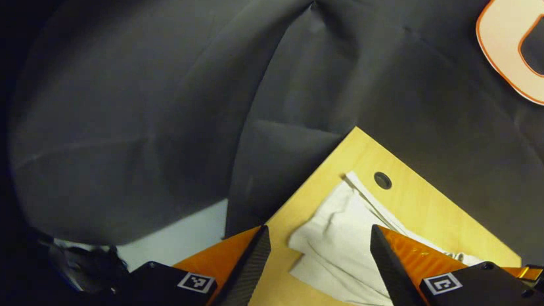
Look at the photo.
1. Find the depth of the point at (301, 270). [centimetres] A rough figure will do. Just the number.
26
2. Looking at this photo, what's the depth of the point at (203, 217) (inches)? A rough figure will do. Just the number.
30
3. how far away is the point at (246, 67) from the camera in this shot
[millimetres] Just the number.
430
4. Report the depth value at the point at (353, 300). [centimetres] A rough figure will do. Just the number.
22
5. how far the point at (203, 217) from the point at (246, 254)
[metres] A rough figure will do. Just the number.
0.74
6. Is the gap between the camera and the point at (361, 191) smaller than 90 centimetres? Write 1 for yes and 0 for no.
1
